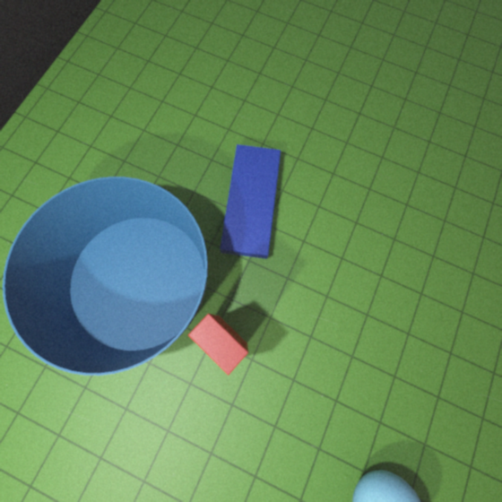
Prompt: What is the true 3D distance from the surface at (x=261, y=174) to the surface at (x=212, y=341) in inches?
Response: 9.1 inches.

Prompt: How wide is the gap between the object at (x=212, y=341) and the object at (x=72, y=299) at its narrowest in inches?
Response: 0.3 inches.

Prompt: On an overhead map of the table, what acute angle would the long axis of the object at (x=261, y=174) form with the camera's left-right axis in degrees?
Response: 83°.

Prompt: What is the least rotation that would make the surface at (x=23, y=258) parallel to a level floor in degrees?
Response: 84°.

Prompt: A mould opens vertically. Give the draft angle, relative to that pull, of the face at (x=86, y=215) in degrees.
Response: 8°.

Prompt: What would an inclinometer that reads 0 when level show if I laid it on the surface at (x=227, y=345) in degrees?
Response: 0°.

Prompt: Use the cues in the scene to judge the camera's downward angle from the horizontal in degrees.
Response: 76°.

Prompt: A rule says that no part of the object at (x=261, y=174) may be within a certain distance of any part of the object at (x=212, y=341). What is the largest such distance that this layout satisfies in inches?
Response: 3.1 inches.

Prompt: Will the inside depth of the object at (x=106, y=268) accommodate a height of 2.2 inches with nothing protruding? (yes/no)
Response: Yes.

